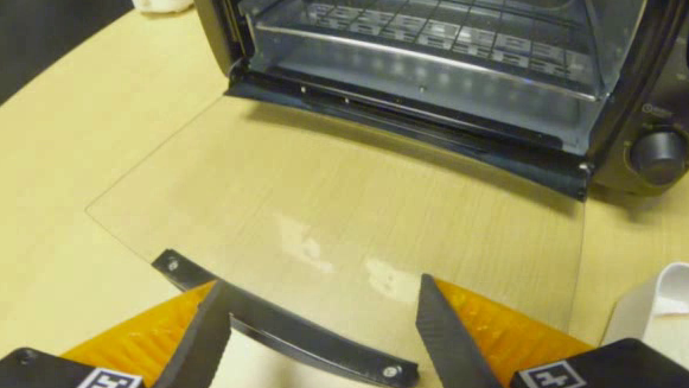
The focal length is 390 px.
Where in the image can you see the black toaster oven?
(464,26)

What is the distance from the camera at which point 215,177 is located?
0.274 metres

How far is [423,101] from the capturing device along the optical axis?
0.245 m

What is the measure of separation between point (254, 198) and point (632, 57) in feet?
0.811

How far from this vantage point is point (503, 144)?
0.225 meters

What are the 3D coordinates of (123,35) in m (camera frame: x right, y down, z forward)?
(-0.296, -0.232, 0.416)

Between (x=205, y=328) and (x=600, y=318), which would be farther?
(x=600, y=318)

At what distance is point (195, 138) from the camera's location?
29.7cm

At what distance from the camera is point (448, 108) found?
9.42 inches

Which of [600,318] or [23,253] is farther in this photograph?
[23,253]

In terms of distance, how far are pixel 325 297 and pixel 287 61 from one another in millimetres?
196

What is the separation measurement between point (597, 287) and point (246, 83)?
11.68 inches

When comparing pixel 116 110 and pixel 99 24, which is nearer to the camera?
pixel 116 110

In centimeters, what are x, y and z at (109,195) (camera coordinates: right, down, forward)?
(-19.0, 0.8, 27.6)

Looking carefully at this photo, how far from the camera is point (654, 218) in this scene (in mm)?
212

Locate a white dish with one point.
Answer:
(670, 292)

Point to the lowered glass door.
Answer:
(332, 204)

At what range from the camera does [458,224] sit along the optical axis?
9.20 inches

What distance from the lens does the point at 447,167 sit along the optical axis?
25.4 centimetres

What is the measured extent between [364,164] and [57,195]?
273mm
